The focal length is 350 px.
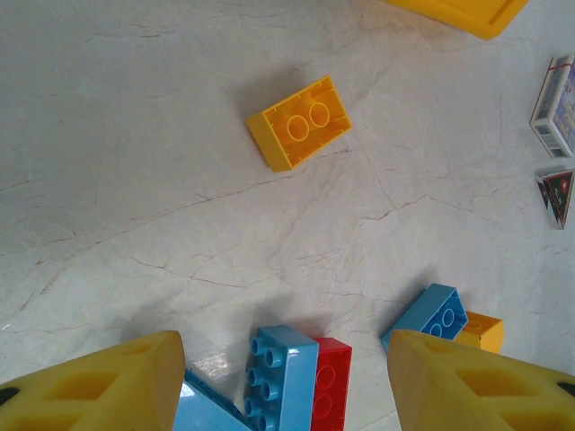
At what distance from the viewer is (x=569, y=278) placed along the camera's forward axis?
0.397 m

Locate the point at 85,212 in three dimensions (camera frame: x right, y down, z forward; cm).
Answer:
(-8.4, -0.2, 15.1)

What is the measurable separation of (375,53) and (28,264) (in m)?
0.229

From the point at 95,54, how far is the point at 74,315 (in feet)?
0.370

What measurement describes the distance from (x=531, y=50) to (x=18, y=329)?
45.3cm

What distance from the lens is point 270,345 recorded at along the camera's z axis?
0.179m

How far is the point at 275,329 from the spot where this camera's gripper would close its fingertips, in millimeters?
105

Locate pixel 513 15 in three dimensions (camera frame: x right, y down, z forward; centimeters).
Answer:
(16.2, -14.1, 24.5)

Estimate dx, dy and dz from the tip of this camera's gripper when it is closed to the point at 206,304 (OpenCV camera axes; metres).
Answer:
(-0.039, 0.010, 0.086)

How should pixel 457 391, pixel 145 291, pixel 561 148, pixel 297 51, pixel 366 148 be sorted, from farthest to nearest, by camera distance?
pixel 561 148, pixel 366 148, pixel 297 51, pixel 145 291, pixel 457 391

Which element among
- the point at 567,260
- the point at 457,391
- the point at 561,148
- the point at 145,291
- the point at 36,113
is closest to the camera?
the point at 457,391

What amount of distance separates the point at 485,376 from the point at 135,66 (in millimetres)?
172

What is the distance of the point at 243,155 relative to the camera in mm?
187

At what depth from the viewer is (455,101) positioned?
0.280 metres

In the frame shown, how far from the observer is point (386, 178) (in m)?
0.243

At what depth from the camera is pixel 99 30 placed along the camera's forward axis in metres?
0.151

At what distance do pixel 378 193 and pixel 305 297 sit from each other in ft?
0.285

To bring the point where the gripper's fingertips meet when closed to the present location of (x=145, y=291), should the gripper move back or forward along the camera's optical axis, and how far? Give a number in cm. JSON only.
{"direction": "forward", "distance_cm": 7.1}

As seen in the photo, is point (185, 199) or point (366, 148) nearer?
point (185, 199)

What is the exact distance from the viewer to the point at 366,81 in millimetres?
231

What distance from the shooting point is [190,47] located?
0.172 meters

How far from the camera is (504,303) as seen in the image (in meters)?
0.327

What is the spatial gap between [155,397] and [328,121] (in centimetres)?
15.3

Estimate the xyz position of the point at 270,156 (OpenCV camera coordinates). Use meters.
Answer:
(-0.006, -0.031, 0.184)

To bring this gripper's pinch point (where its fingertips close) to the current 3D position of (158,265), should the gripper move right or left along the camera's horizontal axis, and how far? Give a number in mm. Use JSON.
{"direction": "left", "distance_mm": 59}

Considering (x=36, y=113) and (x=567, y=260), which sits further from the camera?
(x=567, y=260)

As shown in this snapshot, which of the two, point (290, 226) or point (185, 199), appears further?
point (290, 226)
